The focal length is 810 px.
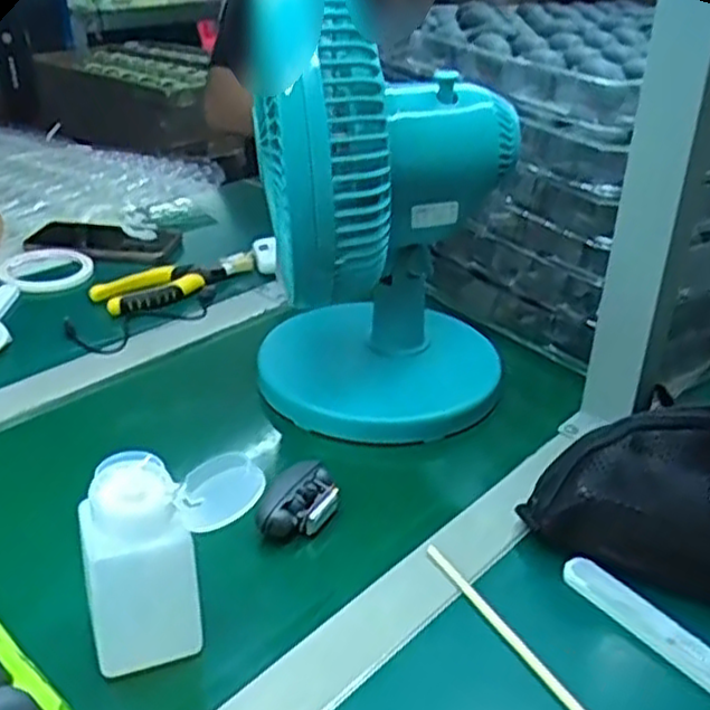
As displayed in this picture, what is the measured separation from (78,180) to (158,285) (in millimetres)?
408

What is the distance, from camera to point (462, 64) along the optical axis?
0.750 metres

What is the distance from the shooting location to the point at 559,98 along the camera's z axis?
2.116ft

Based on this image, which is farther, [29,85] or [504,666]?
[29,85]

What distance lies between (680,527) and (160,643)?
0.290 meters

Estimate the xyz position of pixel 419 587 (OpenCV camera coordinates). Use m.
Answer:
(0.037, 0.134, 0.470)

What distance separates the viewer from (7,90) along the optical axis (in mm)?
1947

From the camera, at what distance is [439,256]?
80.8 cm

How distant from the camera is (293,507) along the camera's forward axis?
19.86 inches

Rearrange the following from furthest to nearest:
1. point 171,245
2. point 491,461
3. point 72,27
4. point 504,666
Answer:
point 72,27 > point 171,245 > point 491,461 > point 504,666

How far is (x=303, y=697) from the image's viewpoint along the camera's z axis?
0.404 meters

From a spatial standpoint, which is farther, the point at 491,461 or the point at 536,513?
the point at 491,461

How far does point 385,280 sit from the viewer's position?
2.122 feet

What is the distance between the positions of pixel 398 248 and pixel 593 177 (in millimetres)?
169

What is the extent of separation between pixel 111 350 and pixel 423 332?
0.269 meters

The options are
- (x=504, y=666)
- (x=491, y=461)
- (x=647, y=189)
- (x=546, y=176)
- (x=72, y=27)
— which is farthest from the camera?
(x=72, y=27)

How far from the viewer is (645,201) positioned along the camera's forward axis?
552mm

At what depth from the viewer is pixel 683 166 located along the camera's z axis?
1.729ft

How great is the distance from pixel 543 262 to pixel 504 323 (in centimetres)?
7.9

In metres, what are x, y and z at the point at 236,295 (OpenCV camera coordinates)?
(-0.117, -0.059, 0.795)

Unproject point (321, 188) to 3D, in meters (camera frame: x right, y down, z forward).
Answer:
(-0.020, -0.098, 0.471)

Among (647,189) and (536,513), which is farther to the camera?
(647,189)

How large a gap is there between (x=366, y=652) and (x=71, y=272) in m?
0.560
